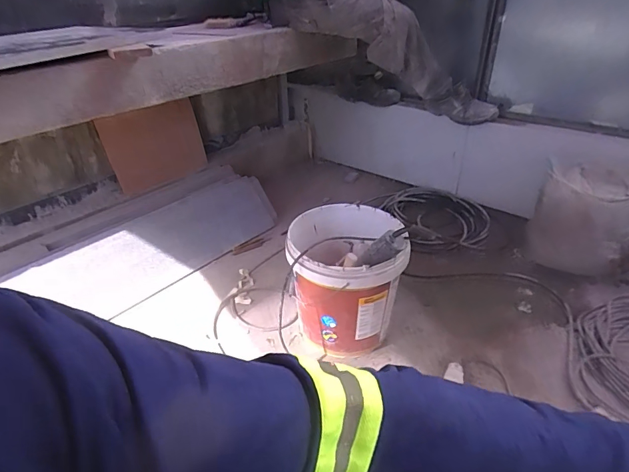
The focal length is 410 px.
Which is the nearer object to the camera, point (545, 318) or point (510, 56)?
point (545, 318)

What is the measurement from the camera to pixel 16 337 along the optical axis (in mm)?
168

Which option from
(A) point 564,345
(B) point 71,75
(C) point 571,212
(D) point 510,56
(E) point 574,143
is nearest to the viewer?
(B) point 71,75

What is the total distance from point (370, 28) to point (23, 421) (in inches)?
56.74

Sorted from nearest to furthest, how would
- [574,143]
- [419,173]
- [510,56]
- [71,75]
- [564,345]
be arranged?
[71,75] → [564,345] → [574,143] → [510,56] → [419,173]

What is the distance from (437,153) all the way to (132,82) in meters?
1.26

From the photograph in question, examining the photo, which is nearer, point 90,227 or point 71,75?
point 71,75

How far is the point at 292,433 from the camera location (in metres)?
0.23

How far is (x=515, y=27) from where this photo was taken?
1611 mm

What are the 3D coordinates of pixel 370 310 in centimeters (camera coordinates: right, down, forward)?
(13.3, 18.1, 102.4)

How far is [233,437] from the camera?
0.21 metres

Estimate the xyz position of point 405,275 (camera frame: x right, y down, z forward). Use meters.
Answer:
(0.295, 0.129, 1.392)

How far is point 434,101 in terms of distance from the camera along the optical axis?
65.25 inches

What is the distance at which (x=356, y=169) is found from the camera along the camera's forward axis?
6.759 ft

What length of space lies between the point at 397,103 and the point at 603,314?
108.4 centimetres

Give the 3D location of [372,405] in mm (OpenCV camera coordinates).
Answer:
(35, 105, 260)

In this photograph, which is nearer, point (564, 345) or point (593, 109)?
point (564, 345)

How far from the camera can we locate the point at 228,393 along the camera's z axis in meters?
0.23

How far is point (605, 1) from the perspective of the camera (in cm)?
153.5

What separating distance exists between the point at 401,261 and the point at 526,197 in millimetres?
948

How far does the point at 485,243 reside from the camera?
60.78 inches

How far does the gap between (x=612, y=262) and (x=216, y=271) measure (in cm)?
124.5

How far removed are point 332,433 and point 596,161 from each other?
4.972 ft
